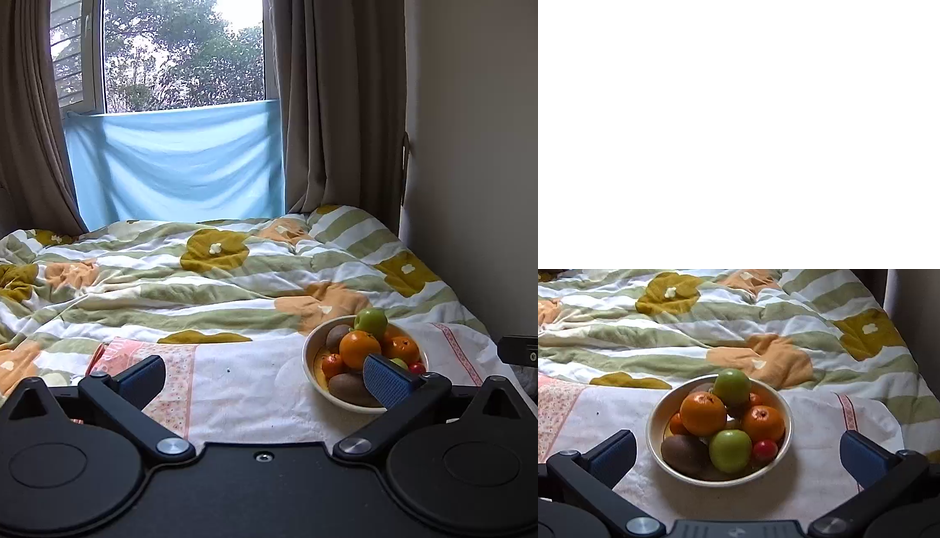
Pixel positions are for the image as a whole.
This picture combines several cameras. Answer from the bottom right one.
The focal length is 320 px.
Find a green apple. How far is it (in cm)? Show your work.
Location: (732, 387)
Edge pixels: (718, 374), (747, 402)
Size in pixels = √((747 - 718)² + (402 - 374)²) = 40 px
True size ≈ 5.4 cm
Distance from the camera = focal length · true size / size in pixels = 320 · 5.4 / 40 = 43.2 cm
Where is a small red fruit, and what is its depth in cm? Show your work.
Location: (765, 450)
Edge pixels: (752, 455), (777, 448)
Size in pixels = √((777 - 752)² + (455 - 448)²) = 26 px
True size ≈ 3.1 cm
Distance from the camera = focal length · true size / size in pixels = 320 · 3.1 / 26 = 38.2 cm
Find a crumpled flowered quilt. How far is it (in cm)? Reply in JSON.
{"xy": [667, 326], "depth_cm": 100.8}
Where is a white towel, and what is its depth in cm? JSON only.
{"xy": [821, 437], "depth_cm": 43.4}
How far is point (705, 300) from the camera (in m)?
1.03
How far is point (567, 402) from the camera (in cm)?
50.4
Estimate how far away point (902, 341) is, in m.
0.84
